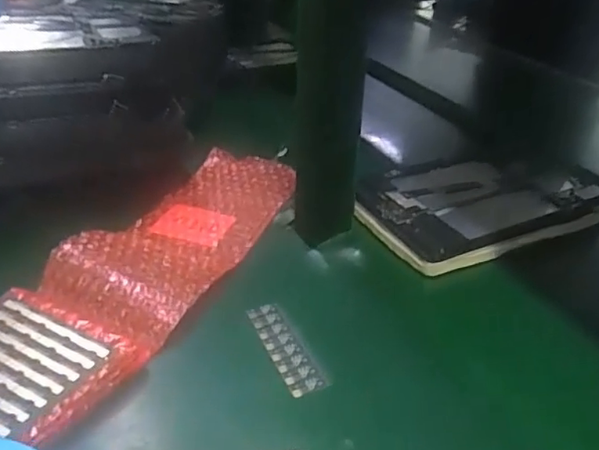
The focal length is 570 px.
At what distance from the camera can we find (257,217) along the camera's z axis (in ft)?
1.836

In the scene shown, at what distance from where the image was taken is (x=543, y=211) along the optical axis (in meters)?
0.556

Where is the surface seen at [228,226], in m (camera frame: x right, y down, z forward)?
(-0.068, 0.002, 0.548)

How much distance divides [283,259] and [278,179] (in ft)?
0.469

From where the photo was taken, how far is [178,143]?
0.574 meters

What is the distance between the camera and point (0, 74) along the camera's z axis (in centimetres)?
49.4

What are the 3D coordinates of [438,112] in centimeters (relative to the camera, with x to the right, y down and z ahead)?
(25.5, -20.6, 103.7)

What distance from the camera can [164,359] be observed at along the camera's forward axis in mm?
405

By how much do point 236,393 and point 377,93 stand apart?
0.740 m

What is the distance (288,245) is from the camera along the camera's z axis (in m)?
0.528

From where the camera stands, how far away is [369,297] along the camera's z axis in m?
0.474

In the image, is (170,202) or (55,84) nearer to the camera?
(55,84)

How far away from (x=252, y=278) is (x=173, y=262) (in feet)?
0.216

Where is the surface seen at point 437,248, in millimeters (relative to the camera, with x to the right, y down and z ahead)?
(122, 21, 501)

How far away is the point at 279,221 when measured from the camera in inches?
22.01

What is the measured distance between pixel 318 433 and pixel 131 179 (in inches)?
12.77

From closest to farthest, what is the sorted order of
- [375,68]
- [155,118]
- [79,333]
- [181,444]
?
[181,444] → [79,333] → [155,118] → [375,68]

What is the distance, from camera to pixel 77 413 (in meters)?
0.353

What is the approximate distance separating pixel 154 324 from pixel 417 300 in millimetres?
215

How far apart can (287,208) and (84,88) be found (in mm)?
215

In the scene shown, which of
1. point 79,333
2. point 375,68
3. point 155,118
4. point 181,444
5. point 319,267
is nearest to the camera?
point 181,444

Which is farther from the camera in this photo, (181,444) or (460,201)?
(460,201)
